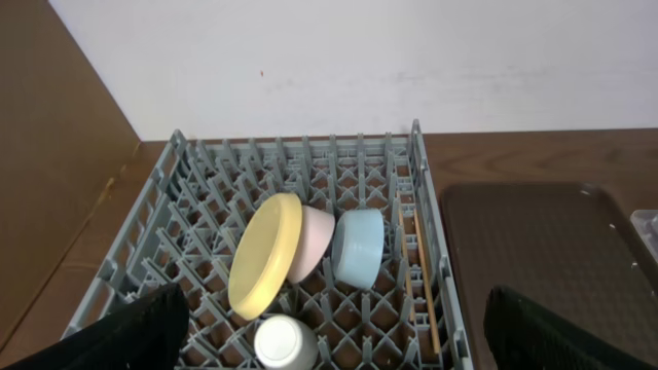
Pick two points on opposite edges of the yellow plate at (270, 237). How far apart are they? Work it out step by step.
Physical span ≈ 16.7 cm
Edge pixels: (241, 316), (287, 194)
Span in pixels = √((287 − 241)² + (316 − 194)²) = 130 px
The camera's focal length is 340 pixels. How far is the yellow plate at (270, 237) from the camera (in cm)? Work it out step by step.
Distance = focal length × physical span ÷ span in pixels = 340 × 16.7 ÷ 130 = 43.7 cm
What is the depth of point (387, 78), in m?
0.664
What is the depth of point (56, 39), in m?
0.608
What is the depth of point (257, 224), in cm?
50.0
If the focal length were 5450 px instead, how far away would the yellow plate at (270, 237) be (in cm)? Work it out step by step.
Distance = focal length × physical span ÷ span in pixels = 5450 × 16.7 ÷ 130 = 700.1 cm
